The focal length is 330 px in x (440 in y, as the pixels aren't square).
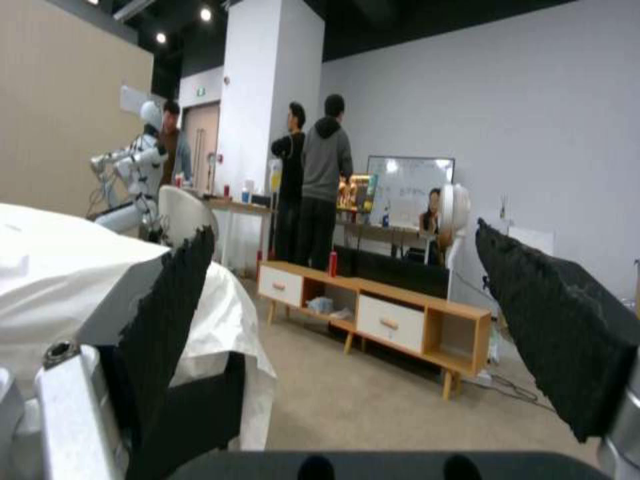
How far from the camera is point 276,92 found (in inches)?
173.70

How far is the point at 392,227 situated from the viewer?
3330 millimetres

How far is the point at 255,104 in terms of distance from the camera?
453.4cm

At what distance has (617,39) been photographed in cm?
359.1

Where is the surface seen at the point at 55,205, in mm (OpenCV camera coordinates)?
(-2594, -226, 3114)

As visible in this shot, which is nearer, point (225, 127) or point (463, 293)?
point (463, 293)

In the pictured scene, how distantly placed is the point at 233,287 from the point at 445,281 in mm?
1593

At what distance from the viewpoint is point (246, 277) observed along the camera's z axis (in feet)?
13.83

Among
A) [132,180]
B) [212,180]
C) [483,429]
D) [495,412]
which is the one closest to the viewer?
[483,429]

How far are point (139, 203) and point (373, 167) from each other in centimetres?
361.6

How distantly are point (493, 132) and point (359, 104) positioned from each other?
7.007ft

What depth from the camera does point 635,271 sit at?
342.2 cm

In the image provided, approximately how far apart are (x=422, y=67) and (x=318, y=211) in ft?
9.68

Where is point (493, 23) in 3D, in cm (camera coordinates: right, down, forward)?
(231.9, -215.4, 432.8)

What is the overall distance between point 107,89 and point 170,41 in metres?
4.37

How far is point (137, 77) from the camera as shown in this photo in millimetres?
3638

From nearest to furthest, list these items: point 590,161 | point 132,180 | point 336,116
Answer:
point 132,180, point 336,116, point 590,161

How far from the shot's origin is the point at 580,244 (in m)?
3.71

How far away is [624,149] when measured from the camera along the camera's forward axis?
351.5 cm

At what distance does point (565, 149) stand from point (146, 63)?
4.98 meters

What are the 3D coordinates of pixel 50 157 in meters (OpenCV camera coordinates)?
(-2.617, -0.571, 3.090)

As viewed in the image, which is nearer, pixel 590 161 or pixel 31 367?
pixel 31 367

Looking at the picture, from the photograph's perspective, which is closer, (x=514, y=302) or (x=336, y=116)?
(x=514, y=302)
